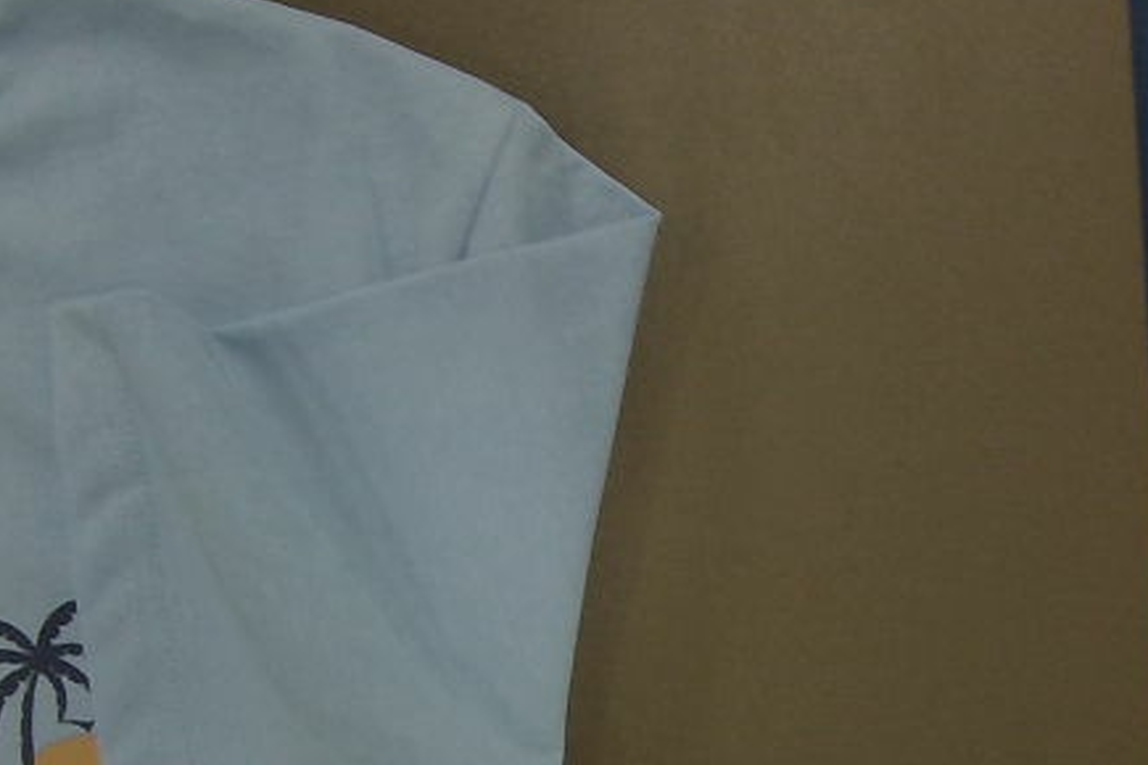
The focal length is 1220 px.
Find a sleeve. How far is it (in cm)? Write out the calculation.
Location: (333, 499)
Edges: (81, 611), (574, 627)
Size in pixels = √((574 - 81)² + (627 - 611)²) = 493 px
Physical size ≈ 12.2 cm
Distance = focal length × physical size / size in pixels = 1220 × 12.2 / 493 = 30.2 cm
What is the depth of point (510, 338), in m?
0.30
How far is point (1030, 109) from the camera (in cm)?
30.3
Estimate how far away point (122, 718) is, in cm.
30.0
